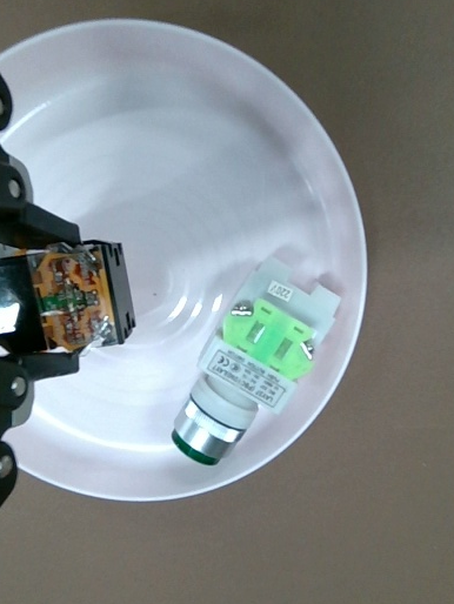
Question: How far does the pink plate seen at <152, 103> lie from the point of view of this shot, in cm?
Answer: 18.1 cm

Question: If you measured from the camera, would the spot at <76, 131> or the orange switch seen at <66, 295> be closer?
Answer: the orange switch seen at <66, 295>

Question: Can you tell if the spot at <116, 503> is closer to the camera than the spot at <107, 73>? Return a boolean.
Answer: false

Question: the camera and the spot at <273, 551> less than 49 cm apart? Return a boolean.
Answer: true

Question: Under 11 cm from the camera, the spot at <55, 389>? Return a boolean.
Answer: false

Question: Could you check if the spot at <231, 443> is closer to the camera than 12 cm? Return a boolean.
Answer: false

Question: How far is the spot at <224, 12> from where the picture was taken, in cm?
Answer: 18.0 cm

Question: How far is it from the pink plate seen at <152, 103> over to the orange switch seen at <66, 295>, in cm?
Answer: 8.7 cm

